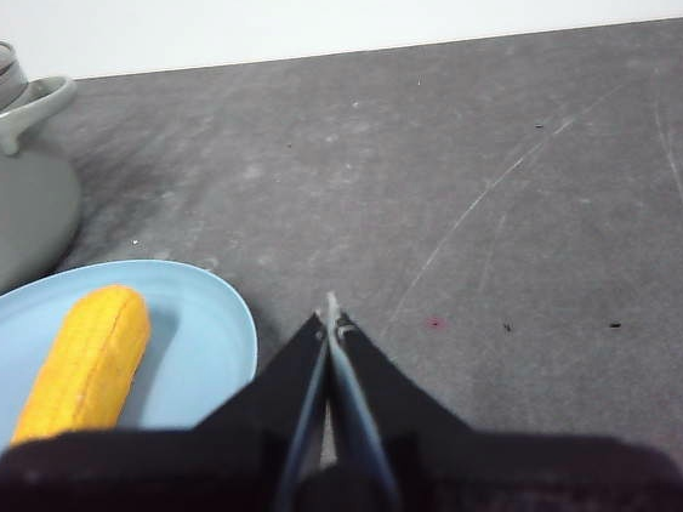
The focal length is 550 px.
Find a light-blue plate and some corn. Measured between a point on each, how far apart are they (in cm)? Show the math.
Light-blue plate: at (197, 363), depth ≈ 29.2 cm
Corn: at (86, 373), depth ≈ 24.8 cm
Gap in the image plane ≈ 4.0 cm
Depth gap = 29.2 − 24.8 = 4.4 cm
Straight-line distance = √(gap in the image plane² + depth gap²) = √(4.0² + 4.4²) = 5.9 cm
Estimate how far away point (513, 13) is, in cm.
69.3
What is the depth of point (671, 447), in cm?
22.1
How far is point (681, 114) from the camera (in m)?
0.45
